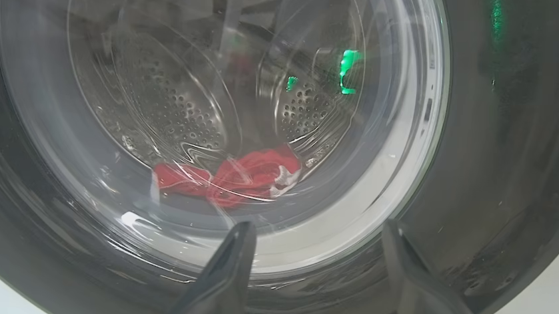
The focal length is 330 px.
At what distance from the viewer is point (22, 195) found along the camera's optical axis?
0.275 metres

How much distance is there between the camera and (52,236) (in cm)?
28.4

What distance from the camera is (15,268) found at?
0.273m

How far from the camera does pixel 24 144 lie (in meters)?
0.277

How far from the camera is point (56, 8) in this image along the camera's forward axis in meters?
0.265

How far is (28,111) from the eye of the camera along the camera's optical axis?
276 millimetres

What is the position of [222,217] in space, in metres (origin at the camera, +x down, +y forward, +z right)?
(0.065, 0.347, -0.059)

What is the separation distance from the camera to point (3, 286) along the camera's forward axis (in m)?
0.331

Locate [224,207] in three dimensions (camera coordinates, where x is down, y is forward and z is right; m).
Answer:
(0.056, 0.358, -0.058)

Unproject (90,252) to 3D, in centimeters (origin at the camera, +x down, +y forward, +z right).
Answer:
(8.4, 29.6, -16.4)

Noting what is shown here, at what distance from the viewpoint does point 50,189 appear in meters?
0.290

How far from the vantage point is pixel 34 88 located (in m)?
0.276
